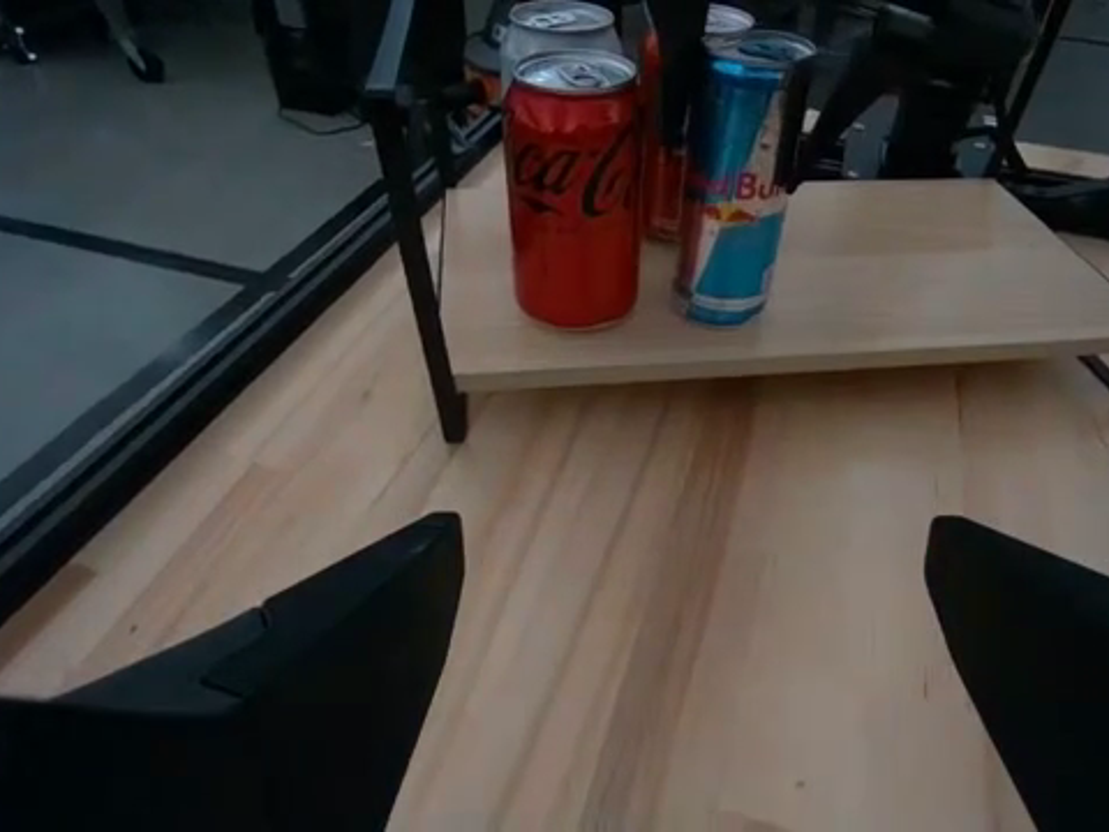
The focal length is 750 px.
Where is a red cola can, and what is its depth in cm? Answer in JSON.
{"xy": [571, 135], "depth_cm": 31.4}
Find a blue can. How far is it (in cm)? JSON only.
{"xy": [747, 130], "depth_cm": 34.3}
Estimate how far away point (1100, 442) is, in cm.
41.8
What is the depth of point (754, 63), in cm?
32.7
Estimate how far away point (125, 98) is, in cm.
290.8
